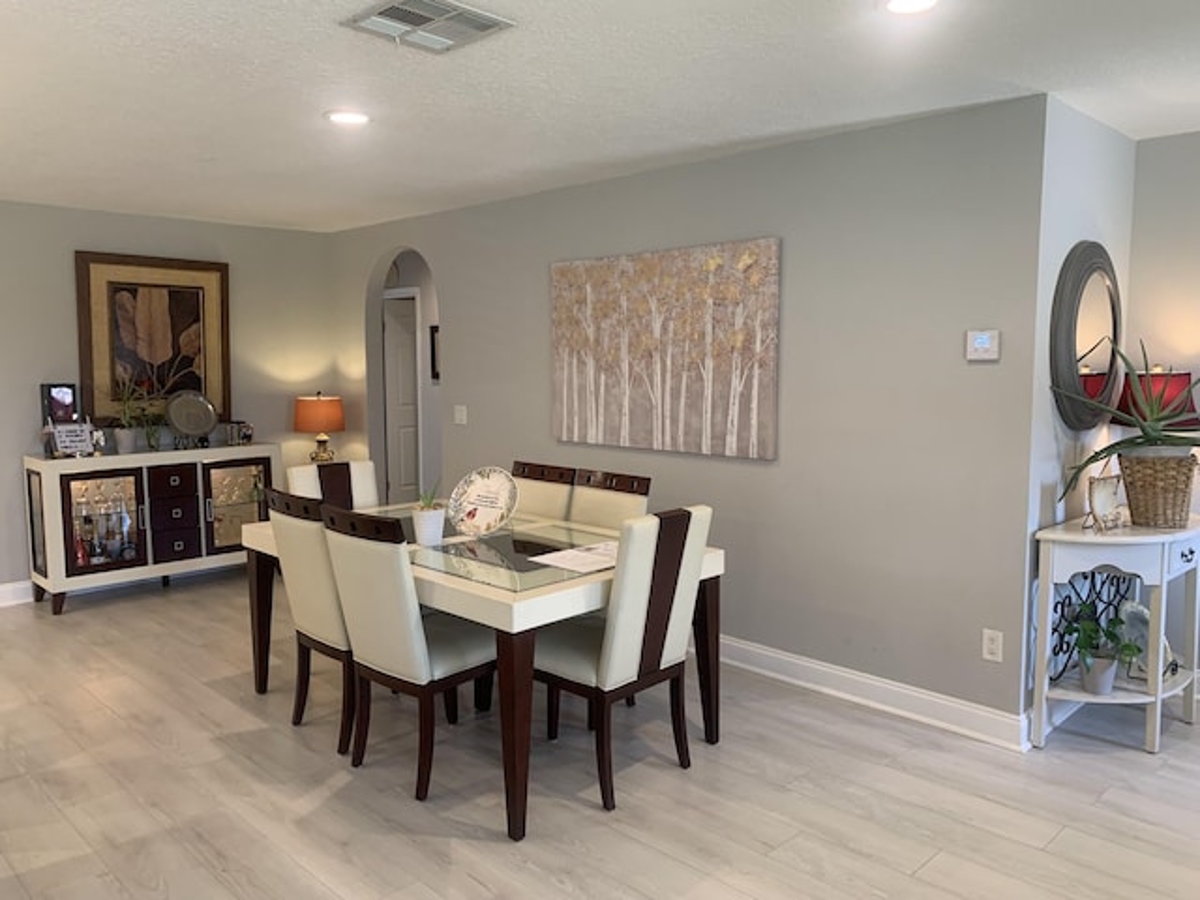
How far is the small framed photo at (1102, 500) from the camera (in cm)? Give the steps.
Endpoints: (1104, 475), (1105, 530)
Physical span ≈ 20.7 cm
Span in the image = sqrt((1105 - 1104)^2 + (530 - 475)^2) = 55 px
Focal length ≈ 900 px
Distance from the camera = focal length * physical span / span in the image = 900 * 20.7 / 55 = 338.7 cm
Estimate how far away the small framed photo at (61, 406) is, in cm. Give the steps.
Endpoints: (59, 383), (59, 424)
Physical span ≈ 24.6 cm
Span in the image = 424 - 383 = 41 px
Distance from the camera = focal length * physical span / span in the image = 900 * 24.6 / 41 = 540.0 cm
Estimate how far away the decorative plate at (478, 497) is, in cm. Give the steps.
Endpoints: (447, 502), (517, 502)
Physical span ≈ 27.9 cm
Span in the image = 517 - 447 = 70 px
Distance from the camera = focal length * physical span / span in the image = 900 * 27.9 / 70 = 358.7 cm
